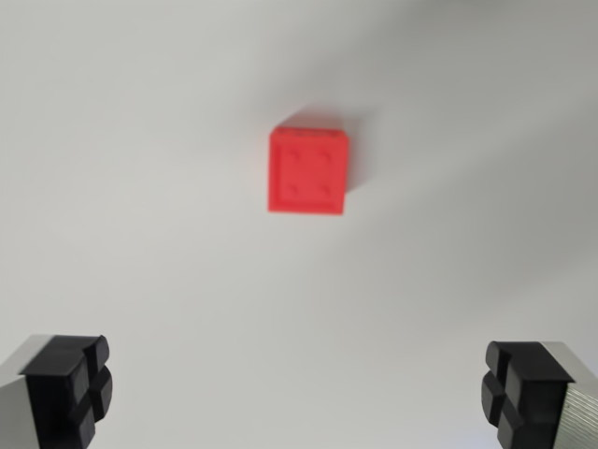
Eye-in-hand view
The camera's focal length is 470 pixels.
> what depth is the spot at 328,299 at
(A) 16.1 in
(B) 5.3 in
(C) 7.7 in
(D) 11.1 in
(A)
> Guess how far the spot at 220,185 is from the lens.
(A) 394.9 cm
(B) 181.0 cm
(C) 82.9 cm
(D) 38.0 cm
(D)
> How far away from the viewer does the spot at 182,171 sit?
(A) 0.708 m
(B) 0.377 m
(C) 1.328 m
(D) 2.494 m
(B)
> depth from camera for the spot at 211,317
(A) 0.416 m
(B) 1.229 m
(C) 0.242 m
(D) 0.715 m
(A)
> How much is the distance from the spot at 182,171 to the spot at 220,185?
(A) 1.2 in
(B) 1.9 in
(A)
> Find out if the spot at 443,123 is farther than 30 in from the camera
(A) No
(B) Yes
(A)
